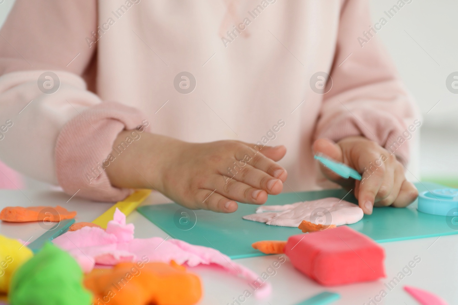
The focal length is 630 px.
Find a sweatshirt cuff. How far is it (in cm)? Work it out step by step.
Pixel: (94, 150)
Opposite edges: (73, 194), (117, 103)
Apparent span = √((117 − 73)² + (194 − 103)²) = 101 px
True span ≈ 9.2 cm
Depth = focal length × true span ÷ apparent span = 630 × 9.2 ÷ 101 = 57.4 cm
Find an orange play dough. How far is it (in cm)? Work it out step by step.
Pixel: (138, 290)
Opposite edges: (93, 298), (200, 281)
Apparent span = √((200 − 93)² + (298 − 281)²) = 108 px
True span ≈ 5.9 cm
Depth = focal length × true span ÷ apparent span = 630 × 5.9 ÷ 108 = 34.4 cm
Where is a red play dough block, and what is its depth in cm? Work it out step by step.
Pixel: (337, 256)
Opposite edges: (284, 250), (382, 261)
Apparent span = √((382 − 284)² + (261 − 250)²) = 99 px
True span ≈ 6.1 cm
Depth = focal length × true span ÷ apparent span = 630 × 6.1 ÷ 99 = 38.8 cm
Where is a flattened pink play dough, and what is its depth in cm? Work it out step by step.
Pixel: (141, 248)
Opposite edges: (54, 238), (270, 286)
Apparent span = √((270 − 54)² + (286 − 238)²) = 221 px
True span ≈ 14.5 cm
Depth = focal length × true span ÷ apparent span = 630 × 14.5 ÷ 221 = 41.3 cm
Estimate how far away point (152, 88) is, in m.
0.77
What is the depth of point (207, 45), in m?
0.76
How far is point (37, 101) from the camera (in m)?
0.60
